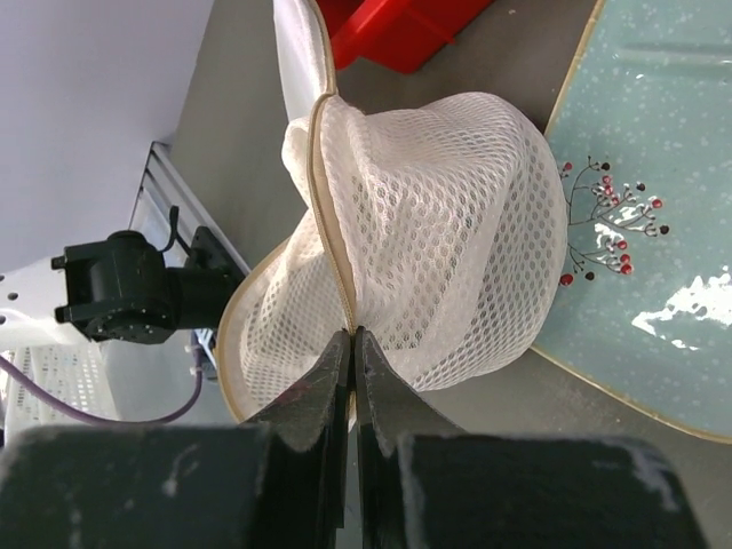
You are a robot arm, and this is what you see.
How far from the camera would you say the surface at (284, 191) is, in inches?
approximately 16.6 inches

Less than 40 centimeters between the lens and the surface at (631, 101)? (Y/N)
Y

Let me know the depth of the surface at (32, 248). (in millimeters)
approximately 634 millimeters

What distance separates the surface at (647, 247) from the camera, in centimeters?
approximately 20.7 centimeters

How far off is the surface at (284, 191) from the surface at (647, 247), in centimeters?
approximately 30.6 centimeters

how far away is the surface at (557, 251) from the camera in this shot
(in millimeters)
approximately 202 millimeters

